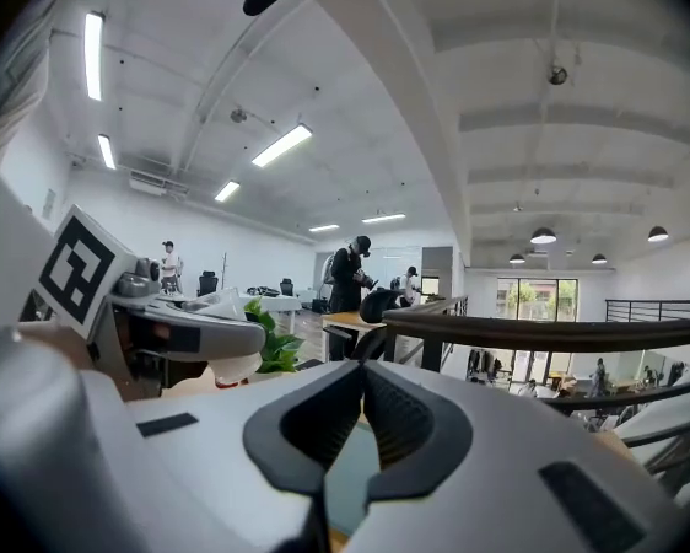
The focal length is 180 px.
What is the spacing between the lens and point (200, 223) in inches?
191.70

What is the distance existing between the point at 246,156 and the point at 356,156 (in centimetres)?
257.1

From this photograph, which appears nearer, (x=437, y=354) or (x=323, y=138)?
(x=437, y=354)

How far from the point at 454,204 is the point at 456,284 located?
3.49 metres

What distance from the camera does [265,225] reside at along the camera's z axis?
6.02 metres

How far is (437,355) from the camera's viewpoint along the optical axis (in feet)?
1.76

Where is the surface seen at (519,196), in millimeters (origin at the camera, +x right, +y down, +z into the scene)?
(4516, -2092, 3403)

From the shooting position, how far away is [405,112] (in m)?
0.87

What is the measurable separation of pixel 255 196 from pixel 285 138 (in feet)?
14.16

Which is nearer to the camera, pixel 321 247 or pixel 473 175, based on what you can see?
pixel 473 175

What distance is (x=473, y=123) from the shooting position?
210.7 cm

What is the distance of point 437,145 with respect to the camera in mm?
1118

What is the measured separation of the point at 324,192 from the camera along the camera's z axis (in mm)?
5264

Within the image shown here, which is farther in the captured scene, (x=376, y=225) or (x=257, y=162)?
(x=376, y=225)

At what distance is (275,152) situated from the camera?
2320 mm

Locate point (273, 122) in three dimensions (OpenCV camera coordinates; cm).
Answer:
(-133.7, -272.8, 265.3)

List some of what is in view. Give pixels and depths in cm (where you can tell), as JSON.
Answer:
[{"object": "plant", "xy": [280, 342], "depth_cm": 50.6}, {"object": "tray", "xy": [352, 473]}]

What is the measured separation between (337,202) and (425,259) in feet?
11.21
